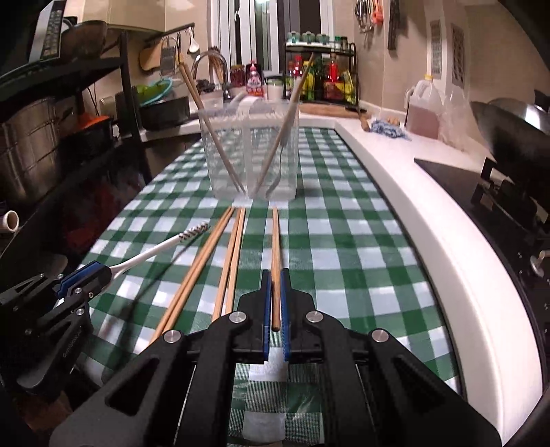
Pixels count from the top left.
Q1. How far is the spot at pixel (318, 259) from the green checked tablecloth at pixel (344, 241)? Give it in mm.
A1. 48 millimeters.

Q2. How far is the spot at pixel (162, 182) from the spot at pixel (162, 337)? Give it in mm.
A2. 440 millimeters.

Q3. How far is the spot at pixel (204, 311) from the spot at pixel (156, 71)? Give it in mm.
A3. 1575 millimeters.

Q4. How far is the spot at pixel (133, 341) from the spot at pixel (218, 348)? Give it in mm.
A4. 168 millimeters.

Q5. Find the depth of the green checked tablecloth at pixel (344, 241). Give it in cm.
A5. 26.0 centimeters.

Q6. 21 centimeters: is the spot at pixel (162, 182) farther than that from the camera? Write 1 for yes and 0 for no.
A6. 1

